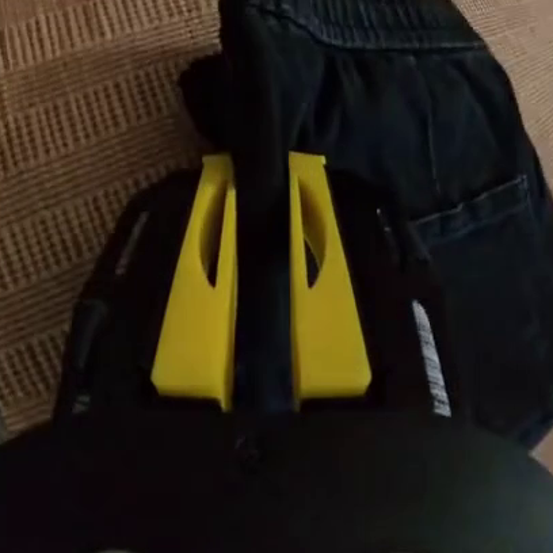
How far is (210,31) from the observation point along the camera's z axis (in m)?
0.227

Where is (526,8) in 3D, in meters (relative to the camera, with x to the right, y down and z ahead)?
(0.338, -0.321, 0.352)

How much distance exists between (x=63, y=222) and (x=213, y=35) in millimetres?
161

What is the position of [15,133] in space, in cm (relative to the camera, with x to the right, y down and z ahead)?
(-16.3, -7.7, 19.4)

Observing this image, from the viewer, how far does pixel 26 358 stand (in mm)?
201

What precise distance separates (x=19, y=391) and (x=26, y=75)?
7.77 inches

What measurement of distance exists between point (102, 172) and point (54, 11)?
127 mm

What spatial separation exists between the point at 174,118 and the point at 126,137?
0.033 m

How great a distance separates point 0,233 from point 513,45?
51.9cm

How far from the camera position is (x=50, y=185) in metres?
0.204

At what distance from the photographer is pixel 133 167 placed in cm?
21.8

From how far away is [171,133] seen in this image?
8.79 inches

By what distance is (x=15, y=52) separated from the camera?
18.9 centimetres

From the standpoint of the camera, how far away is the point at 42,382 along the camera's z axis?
0.205 metres

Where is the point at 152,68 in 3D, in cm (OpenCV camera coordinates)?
(-8.3, -13.1, 21.6)

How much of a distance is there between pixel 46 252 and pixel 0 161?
6.4 centimetres

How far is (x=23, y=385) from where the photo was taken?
201mm

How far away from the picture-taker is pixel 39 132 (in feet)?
0.653
